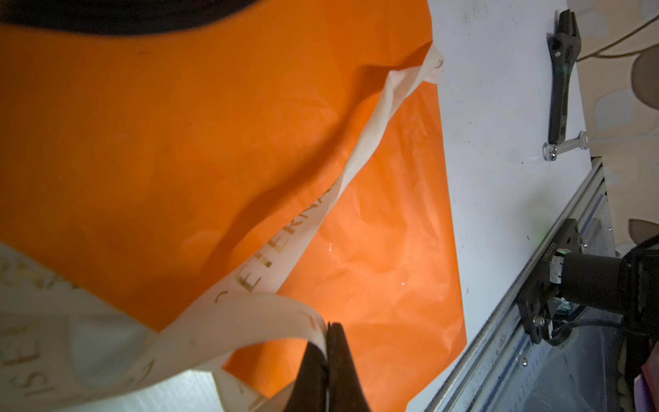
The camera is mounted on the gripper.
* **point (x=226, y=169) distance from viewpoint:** 0.12 metres
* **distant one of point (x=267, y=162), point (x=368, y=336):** Point (x=368, y=336)
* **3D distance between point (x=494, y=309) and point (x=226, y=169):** 0.32 metres
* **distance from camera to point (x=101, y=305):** 0.10 metres
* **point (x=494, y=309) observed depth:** 0.27 metres
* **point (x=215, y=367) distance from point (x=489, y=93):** 0.34 metres
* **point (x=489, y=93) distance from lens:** 0.26 metres
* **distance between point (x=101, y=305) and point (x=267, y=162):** 0.10 metres
